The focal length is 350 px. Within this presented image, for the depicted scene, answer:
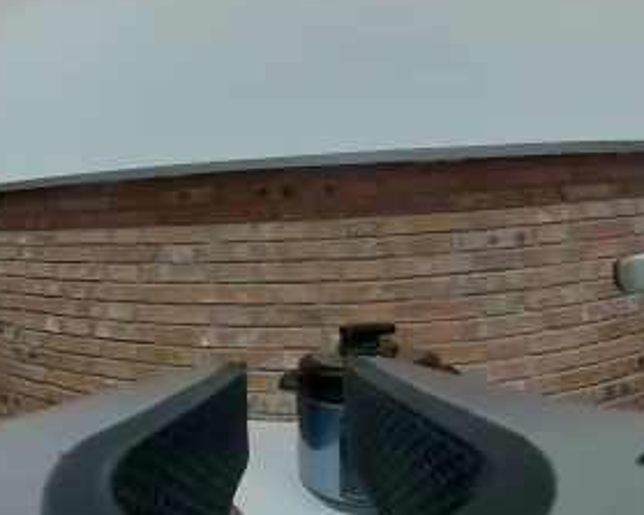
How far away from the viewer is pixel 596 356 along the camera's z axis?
0.87 meters

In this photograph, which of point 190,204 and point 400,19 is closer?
point 400,19

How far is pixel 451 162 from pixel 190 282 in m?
0.82

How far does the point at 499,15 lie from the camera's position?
0.80 meters

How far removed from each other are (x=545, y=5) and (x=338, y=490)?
1289mm

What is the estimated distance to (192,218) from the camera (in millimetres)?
992

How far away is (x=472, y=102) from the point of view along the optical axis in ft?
2.63

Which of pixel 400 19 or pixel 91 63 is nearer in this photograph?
pixel 400 19

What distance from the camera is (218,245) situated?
38.47 inches

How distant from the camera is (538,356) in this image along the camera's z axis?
882 millimetres

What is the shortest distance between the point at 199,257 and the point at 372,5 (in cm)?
89.6

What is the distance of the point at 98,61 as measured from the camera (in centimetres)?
91.2

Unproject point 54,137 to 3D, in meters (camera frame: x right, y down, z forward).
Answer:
(-0.871, -0.360, 0.900)

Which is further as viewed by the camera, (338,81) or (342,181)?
(342,181)

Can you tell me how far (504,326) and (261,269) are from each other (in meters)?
0.67

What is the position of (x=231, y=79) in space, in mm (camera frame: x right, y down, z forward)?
(-249, -490, 862)

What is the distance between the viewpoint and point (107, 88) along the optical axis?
897mm

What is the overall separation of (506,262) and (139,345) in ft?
3.50

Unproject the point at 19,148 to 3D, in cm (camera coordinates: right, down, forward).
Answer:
(-104.0, -33.2, 91.0)

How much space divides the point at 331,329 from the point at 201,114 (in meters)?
0.68

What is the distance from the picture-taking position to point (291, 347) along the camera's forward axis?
93.2 cm
